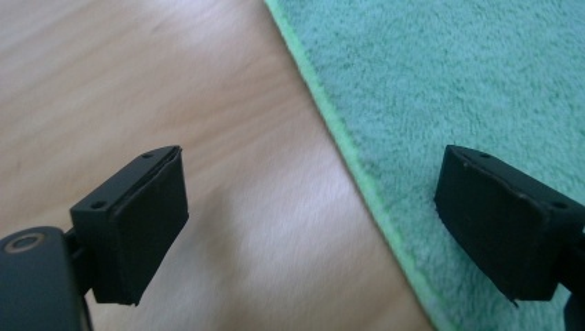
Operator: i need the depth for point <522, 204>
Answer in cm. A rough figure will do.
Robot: 6
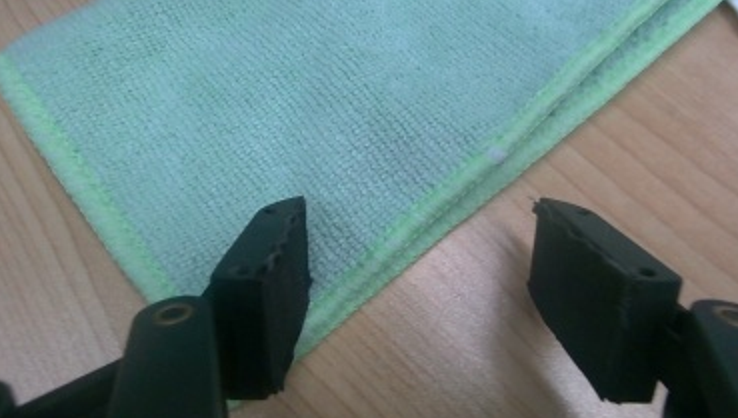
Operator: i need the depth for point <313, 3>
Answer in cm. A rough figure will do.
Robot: 14
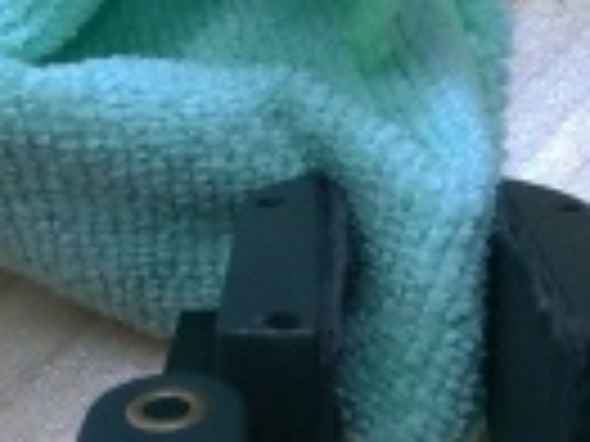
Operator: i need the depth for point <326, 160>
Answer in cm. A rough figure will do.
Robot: 10
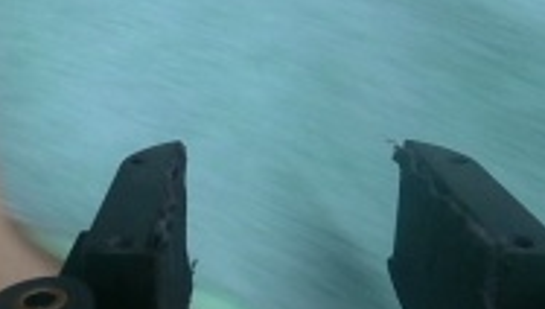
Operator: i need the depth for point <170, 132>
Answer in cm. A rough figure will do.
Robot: 15
